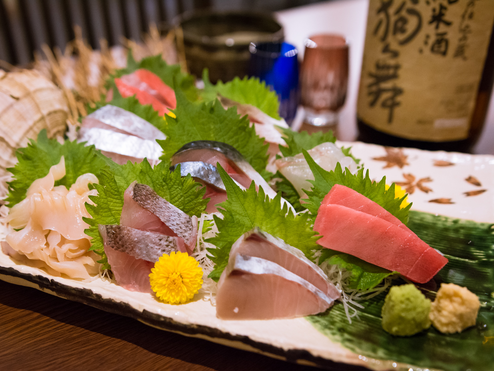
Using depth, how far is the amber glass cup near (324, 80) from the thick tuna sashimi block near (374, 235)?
~199 mm
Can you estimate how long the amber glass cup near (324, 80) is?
~79 mm
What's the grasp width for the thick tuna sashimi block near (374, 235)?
~27 mm
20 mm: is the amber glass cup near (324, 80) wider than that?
Yes
